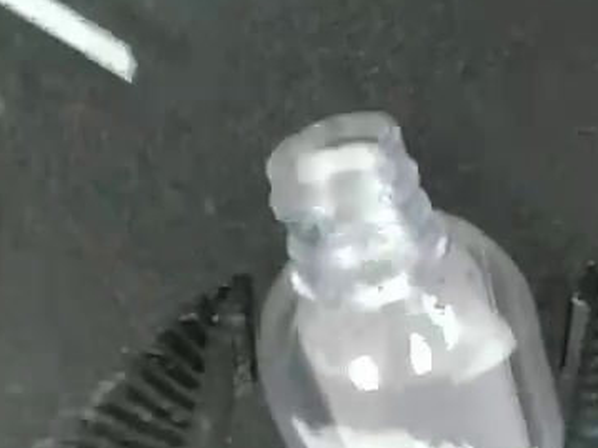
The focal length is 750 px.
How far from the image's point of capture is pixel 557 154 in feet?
0.39

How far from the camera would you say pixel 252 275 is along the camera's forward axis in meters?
0.12

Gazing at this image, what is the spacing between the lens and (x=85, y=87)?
0.364 feet

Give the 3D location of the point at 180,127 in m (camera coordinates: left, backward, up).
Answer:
(0.018, -0.114, 0.015)

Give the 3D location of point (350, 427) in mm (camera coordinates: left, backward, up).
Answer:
(-8, -119, -32)

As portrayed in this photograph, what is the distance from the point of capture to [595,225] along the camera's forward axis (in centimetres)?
12.4

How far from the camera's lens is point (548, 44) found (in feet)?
0.36

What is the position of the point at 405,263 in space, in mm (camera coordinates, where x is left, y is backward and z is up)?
(-16, -112, -6)

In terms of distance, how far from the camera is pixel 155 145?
11.6cm

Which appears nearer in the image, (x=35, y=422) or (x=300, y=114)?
(x=300, y=114)

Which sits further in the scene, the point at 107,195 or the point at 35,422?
the point at 35,422

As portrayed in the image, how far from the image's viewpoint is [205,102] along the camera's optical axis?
11.2 cm

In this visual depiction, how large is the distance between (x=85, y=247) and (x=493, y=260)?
6.6 cm

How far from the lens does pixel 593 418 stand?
0.305ft

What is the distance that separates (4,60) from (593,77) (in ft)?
0.28

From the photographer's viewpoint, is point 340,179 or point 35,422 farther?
point 35,422

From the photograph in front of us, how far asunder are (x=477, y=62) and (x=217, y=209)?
46 mm

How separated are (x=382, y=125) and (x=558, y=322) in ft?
0.16

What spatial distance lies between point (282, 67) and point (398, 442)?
6.1cm

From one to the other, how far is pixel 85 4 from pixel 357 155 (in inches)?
1.69

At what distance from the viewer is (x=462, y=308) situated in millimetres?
115
